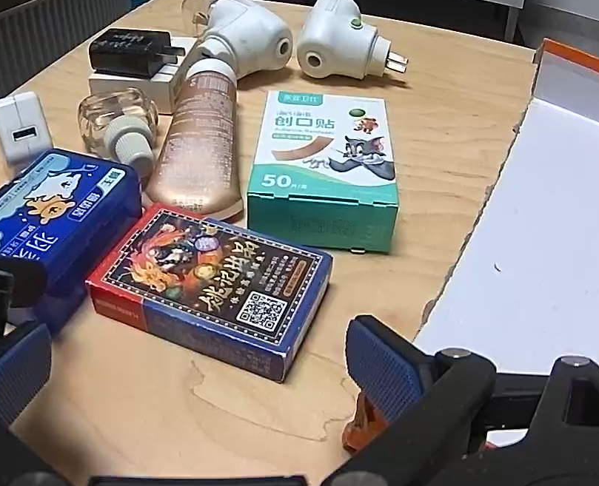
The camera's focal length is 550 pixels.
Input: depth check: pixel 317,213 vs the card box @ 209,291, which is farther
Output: Pixel 317,213
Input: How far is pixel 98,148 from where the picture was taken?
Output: About 26.2 centimeters
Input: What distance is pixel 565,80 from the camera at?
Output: About 34.9 centimeters
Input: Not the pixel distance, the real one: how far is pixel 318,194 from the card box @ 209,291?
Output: About 6.0 centimeters
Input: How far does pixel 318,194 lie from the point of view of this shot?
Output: About 22.1 centimeters
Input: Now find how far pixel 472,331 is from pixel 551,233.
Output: About 8.5 centimeters
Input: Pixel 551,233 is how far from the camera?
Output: About 25.9 centimeters
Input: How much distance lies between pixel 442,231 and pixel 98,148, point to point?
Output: About 17.4 centimeters
